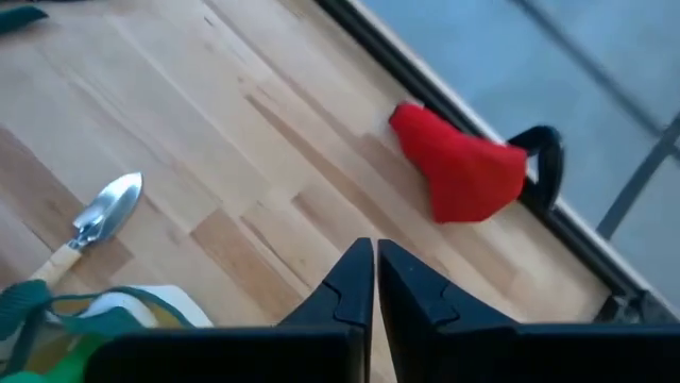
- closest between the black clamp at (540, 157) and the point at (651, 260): The black clamp at (540, 157).
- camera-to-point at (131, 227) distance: 317 mm.
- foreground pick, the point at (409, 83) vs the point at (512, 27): The point at (409, 83).
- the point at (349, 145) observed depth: 374 mm.
